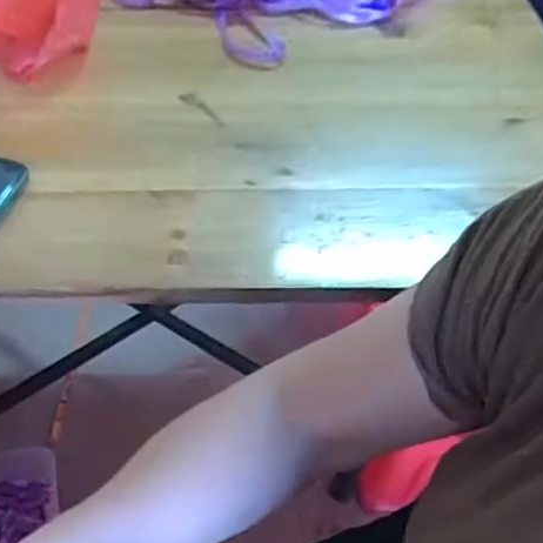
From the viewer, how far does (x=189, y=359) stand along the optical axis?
4.461 feet

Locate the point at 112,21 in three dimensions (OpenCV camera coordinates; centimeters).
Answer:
(-17.4, -26.8, 76.3)

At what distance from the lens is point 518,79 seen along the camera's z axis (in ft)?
2.429

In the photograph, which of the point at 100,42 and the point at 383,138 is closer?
the point at 383,138

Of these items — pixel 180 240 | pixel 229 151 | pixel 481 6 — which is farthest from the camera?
pixel 481 6

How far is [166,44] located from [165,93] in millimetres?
89

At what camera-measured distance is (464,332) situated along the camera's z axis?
12.47 inches

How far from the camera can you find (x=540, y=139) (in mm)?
687

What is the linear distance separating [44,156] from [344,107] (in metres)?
0.279

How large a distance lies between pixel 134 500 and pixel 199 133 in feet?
1.143

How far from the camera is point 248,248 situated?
1.776 feet

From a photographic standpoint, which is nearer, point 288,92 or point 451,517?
point 451,517

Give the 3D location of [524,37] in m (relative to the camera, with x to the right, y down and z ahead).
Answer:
(0.262, -0.245, 0.806)

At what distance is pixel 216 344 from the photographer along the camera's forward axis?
45.05 inches

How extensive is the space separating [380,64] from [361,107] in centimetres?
8.6

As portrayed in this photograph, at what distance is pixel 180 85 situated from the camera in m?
0.681

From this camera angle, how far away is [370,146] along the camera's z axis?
0.652m

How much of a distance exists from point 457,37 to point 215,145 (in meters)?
0.348

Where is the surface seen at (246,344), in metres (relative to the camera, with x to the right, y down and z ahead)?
(-0.043, 0.121, 1.143)

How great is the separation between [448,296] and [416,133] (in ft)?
1.231

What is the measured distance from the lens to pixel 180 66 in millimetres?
699

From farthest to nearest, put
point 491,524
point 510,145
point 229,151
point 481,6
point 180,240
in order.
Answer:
point 481,6 → point 510,145 → point 229,151 → point 180,240 → point 491,524

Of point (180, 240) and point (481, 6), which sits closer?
point (180, 240)
